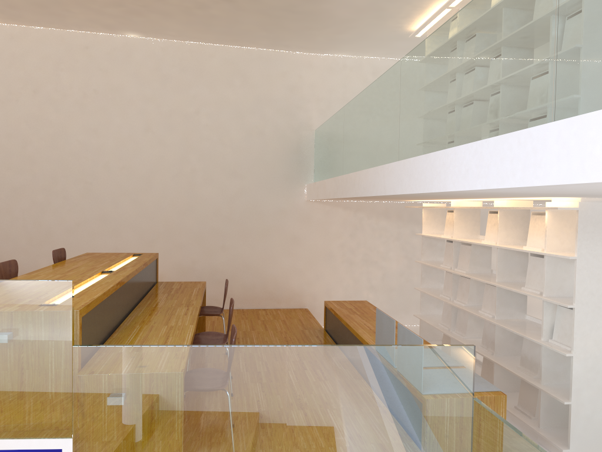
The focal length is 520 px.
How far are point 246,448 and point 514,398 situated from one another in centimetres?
286

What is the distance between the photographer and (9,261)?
399 cm

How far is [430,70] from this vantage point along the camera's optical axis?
3.23 meters

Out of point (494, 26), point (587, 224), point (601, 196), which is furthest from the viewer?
point (587, 224)

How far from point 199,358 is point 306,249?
4932 mm

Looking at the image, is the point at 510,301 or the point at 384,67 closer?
the point at 510,301

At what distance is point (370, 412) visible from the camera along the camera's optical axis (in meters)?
2.63

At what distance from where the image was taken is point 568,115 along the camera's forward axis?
6.31 feet

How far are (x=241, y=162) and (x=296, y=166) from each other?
0.78m

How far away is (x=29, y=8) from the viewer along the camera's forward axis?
20.5 ft

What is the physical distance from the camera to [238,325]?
20.8 feet

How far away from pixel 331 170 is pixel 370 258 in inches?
75.4

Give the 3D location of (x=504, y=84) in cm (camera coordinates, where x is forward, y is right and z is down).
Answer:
(237, 92, -64)

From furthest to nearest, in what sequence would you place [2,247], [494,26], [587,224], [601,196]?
[2,247]
[587,224]
[601,196]
[494,26]

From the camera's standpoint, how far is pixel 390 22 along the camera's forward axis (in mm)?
6047

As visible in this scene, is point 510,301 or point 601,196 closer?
point 601,196

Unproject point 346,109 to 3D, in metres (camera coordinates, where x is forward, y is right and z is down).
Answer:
(5.47, 0.48, -1.22)

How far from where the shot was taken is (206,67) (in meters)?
7.15

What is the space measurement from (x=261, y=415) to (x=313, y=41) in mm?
5398

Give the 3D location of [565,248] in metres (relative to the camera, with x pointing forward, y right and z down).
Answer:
(3.86, 1.96, 0.16)

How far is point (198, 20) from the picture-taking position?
20.9 ft

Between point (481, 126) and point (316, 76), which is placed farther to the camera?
point (316, 76)

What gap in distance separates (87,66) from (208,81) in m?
1.58
